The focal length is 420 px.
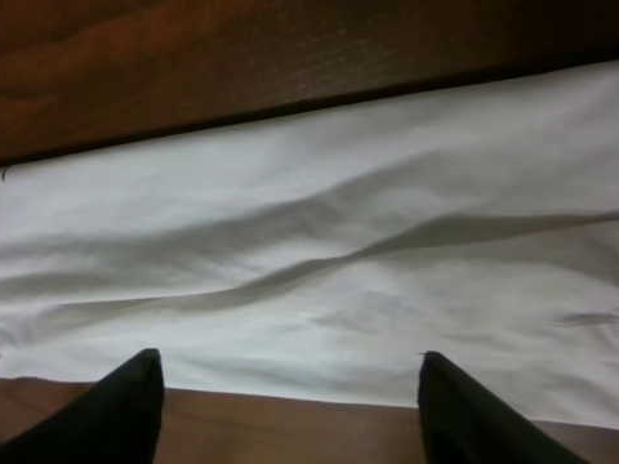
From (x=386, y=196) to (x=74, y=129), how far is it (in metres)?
0.149

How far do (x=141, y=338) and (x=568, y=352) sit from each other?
8.92 inches

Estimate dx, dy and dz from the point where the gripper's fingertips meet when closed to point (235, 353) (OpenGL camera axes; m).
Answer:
(-0.039, -0.037, -0.149)

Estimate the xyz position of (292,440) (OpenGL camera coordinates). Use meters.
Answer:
(-0.012, -0.144, -0.289)

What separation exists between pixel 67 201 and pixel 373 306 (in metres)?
0.164

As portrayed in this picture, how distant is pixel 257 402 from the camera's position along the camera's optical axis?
27.6 centimetres

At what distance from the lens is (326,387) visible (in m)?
0.241

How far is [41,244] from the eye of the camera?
0.758ft

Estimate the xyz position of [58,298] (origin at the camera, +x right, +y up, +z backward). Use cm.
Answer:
(-15.2, -4.0, -24.6)

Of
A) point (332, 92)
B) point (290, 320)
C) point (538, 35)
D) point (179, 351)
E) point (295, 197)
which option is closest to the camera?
point (538, 35)

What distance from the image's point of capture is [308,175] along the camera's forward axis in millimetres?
172

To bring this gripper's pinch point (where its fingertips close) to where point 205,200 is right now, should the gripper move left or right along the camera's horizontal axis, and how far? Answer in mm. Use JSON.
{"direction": "left", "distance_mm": 43}

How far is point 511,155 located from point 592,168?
0.025 m

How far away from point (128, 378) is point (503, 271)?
5.62 inches

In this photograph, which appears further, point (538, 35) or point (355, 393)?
point (355, 393)

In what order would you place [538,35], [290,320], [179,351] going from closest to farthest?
1. [538,35]
2. [290,320]
3. [179,351]

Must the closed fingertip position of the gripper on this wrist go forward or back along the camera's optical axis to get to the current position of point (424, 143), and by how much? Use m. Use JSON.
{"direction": "forward", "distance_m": 0.058}

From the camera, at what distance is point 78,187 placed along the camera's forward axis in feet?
0.674

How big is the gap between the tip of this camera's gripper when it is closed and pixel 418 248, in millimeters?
96

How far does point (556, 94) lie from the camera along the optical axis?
0.132m

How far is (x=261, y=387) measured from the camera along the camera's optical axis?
25.6cm

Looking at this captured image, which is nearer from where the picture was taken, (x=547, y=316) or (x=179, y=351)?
(x=547, y=316)

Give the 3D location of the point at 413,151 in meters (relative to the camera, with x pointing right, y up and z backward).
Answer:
(0.038, 0.030, -0.156)

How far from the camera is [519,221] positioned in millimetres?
158

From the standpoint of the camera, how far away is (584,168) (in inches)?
5.59

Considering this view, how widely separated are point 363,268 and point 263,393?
12.4cm

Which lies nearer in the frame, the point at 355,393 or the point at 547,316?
the point at 547,316
